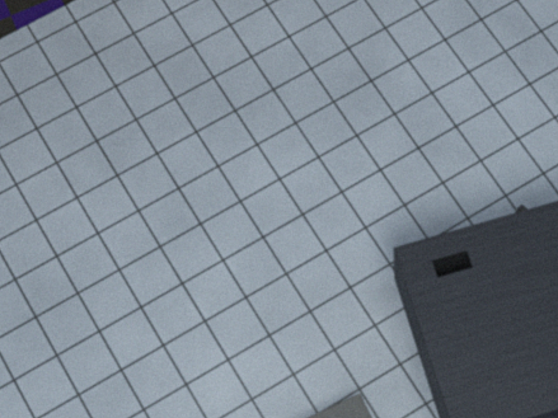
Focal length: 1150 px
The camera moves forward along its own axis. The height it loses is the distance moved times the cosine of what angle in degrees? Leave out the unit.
24

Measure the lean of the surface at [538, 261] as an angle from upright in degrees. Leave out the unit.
90

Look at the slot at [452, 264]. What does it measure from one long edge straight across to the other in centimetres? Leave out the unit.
1.0

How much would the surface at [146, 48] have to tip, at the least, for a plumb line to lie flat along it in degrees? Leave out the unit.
90

